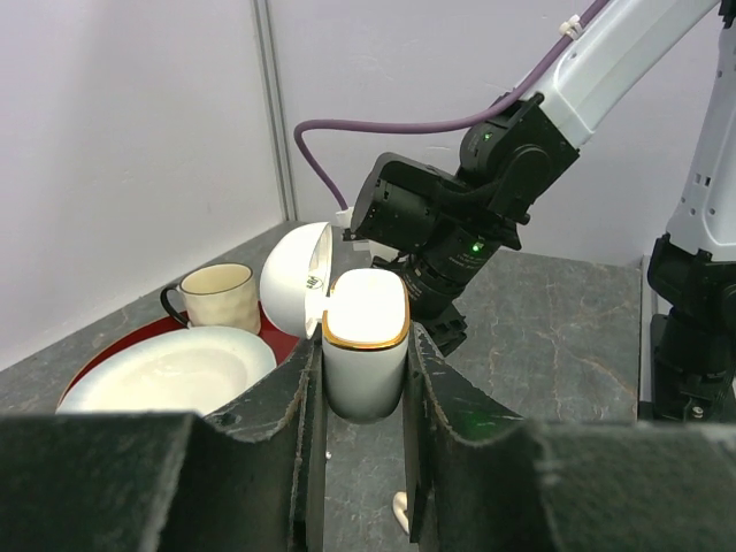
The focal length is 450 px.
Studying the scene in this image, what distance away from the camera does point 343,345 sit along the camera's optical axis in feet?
0.354

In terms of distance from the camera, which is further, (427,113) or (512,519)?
(427,113)

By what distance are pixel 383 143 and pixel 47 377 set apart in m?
0.652

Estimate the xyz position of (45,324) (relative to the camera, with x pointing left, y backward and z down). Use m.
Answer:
(0.466, -0.631, 0.066)

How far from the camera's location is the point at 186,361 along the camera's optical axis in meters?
0.509

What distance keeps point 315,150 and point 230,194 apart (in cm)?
20.1

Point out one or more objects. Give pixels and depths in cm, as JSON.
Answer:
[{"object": "case", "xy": [365, 374], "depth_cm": 11.0}]

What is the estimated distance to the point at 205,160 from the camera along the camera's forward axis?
0.829m

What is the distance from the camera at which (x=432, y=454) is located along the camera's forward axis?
0.248ft

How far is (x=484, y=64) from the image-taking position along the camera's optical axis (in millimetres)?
731

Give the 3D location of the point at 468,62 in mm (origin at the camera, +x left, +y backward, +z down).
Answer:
(-156, -742, -357)

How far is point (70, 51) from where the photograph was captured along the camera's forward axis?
0.600 m

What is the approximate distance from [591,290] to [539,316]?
118 millimetres

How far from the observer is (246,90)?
88.4cm

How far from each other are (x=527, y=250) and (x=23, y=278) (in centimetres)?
79.2

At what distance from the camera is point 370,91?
84.3 centimetres

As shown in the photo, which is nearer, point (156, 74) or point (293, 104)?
point (156, 74)

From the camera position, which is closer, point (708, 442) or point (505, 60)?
point (708, 442)
